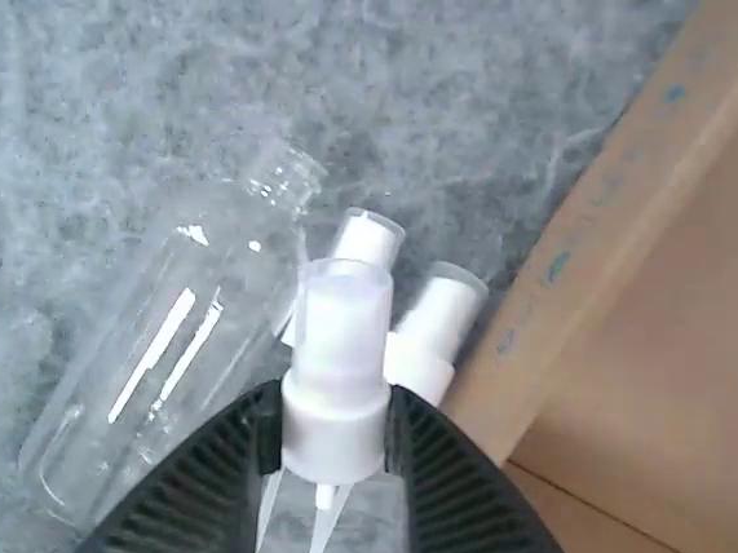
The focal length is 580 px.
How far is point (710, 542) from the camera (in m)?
0.193
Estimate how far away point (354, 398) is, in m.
0.122
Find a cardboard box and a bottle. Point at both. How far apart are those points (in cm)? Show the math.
Cardboard box: pixel (622, 349), depth ≈ 18.0 cm
Bottle: pixel (200, 304), depth ≈ 17.7 cm
Difference across the image ≈ 13.0 cm
Depth difference = 18.0 - 17.7 = 0.3 cm
Straight-line distance = sqrt(difference across the image^2 + depth difference^2) = sqrt(13.0^2 + 0.3^2) = 13.0 cm
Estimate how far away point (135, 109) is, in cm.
16.4
